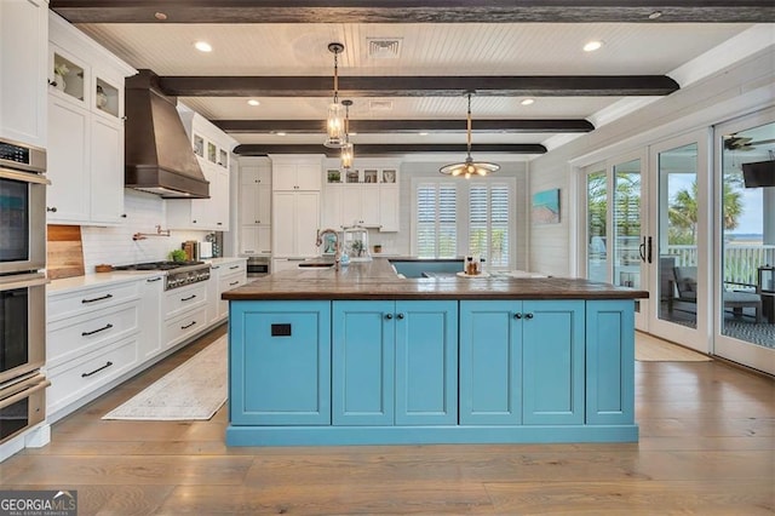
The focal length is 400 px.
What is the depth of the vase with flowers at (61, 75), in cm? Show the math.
Edges: (64, 64), (58, 89)
Physical span ≈ 19.2 cm
Span in pixels = sqrt((64 - 58)^2 + (89 - 64)^2) = 26 px
Depth = focal length * physical span / span in pixels = 400 * 19.2 / 26 = 295.4 cm
